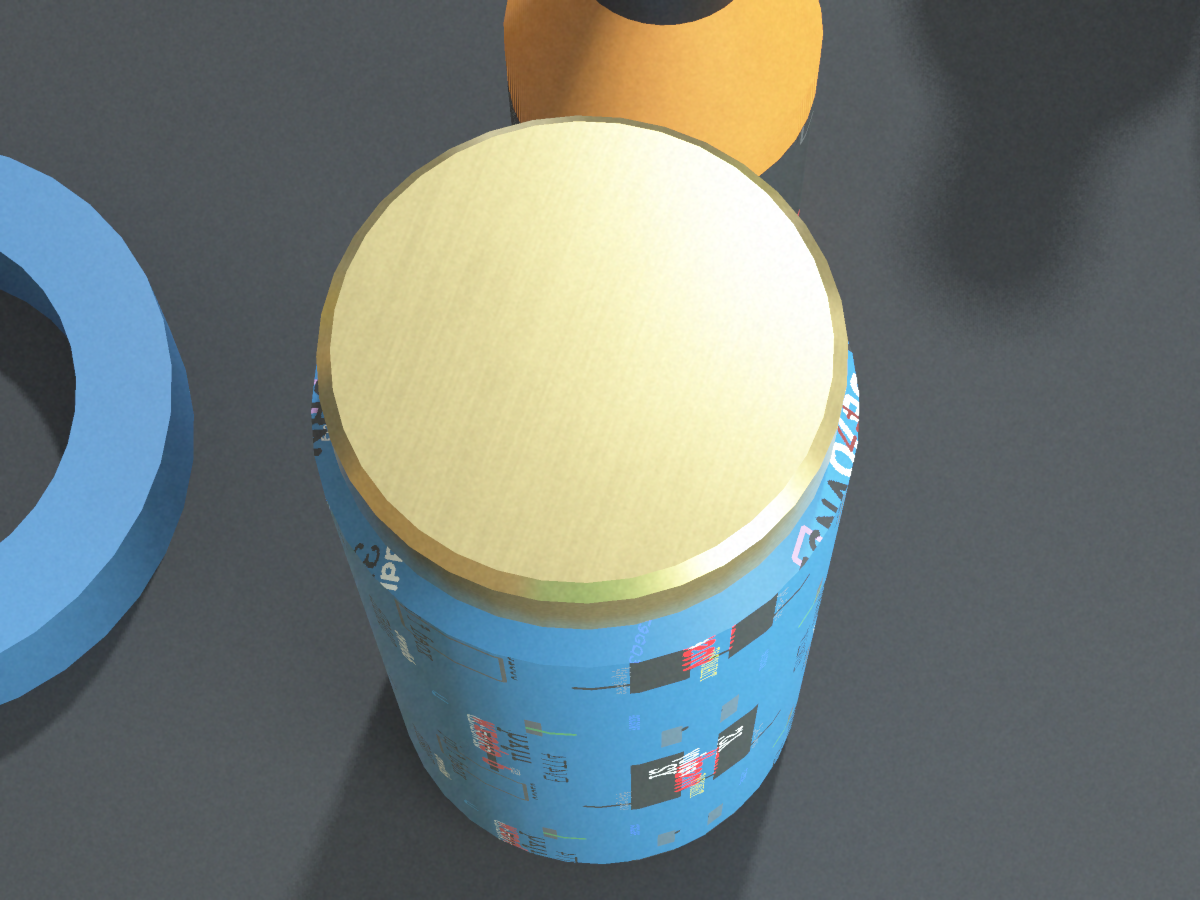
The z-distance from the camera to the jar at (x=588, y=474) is 29.8cm.
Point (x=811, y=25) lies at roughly 39.1cm from the camera.
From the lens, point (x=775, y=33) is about 38.1cm away.
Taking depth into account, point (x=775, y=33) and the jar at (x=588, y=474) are 11.3cm apart.
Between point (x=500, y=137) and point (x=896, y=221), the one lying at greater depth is point (x=896, y=221).
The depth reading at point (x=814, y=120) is 48.8cm.
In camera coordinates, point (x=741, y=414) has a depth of 30.1cm.
